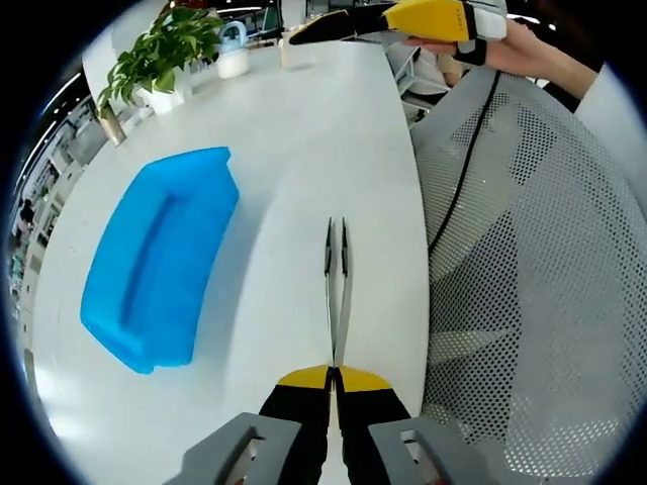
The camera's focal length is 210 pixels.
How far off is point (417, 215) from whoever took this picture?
17.5 centimeters
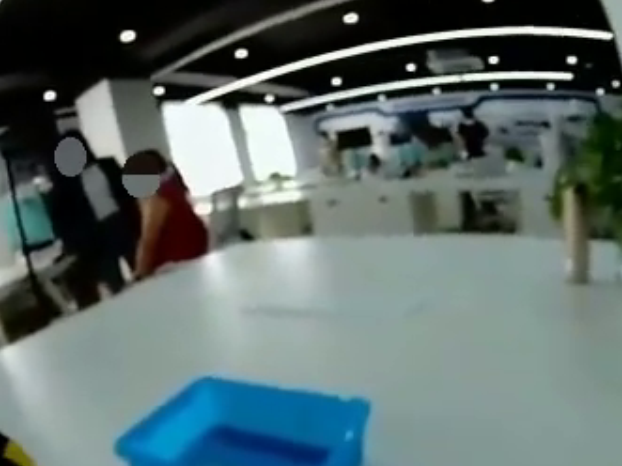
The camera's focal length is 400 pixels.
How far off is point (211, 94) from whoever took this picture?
507.3 centimeters
